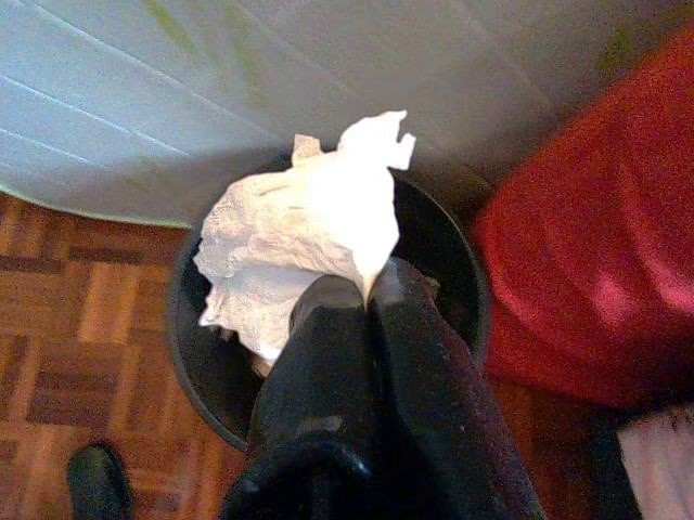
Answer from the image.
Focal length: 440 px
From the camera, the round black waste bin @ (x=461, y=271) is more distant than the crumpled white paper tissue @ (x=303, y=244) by 0.334 m.
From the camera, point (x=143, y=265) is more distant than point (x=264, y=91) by 0.367 m.
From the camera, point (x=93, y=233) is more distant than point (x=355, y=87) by 0.392 m.
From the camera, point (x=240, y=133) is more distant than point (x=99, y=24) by 0.128 m.
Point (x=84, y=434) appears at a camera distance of 0.658 m.
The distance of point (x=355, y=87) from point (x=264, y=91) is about 0.075 m.
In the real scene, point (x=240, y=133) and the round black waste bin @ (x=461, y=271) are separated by 0.255 m, point to point.
